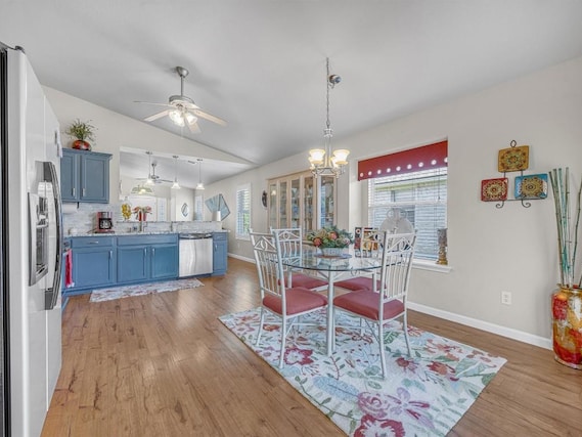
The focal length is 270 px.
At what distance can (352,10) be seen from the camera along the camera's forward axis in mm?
2024

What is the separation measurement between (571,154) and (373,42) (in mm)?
1871

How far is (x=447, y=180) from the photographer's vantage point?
293cm

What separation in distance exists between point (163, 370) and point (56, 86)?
458cm

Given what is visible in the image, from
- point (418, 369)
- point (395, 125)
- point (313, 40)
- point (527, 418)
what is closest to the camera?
point (527, 418)

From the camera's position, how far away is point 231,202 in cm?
798

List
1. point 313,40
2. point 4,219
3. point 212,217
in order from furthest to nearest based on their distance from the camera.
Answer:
point 212,217 > point 313,40 > point 4,219

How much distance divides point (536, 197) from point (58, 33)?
5027 mm

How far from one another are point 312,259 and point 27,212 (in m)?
1.91

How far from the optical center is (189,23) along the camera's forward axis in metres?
2.51

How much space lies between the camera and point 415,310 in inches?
127

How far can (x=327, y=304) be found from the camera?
7.47 feet

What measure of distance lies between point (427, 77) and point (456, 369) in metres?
2.57

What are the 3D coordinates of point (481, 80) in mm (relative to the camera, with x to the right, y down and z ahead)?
(1806, -1308, 2482)

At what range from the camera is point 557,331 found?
6.55ft

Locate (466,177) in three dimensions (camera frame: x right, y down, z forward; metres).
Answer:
(1.85, -0.43, 2.75)

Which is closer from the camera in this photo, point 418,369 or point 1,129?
point 1,129

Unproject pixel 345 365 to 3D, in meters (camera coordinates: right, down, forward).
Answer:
(0.42, 1.14, 2.08)

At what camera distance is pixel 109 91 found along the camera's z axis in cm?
415

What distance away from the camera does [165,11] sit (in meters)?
2.45

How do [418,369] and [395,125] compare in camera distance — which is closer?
[418,369]

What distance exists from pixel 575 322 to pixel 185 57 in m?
4.29
